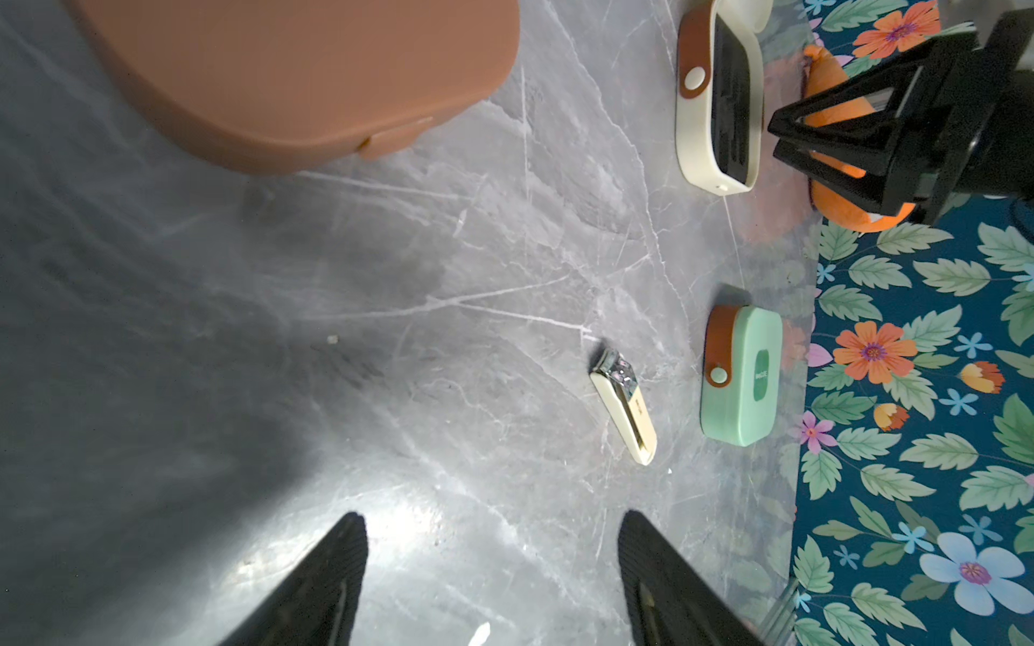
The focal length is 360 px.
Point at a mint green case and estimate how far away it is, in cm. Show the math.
Position in the image: (738, 409)
Edge pixels: (734, 444), (747, 306)
Size in the image = √((747 − 734)² + (444 − 306)²) = 139 px
Real size ≈ 10.3 cm
Distance = focal length × real size ÷ size in the image = 360 × 10.3 ÷ 139 = 26.7 cm
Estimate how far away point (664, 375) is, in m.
0.25
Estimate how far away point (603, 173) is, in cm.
19.3
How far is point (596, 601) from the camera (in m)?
0.21
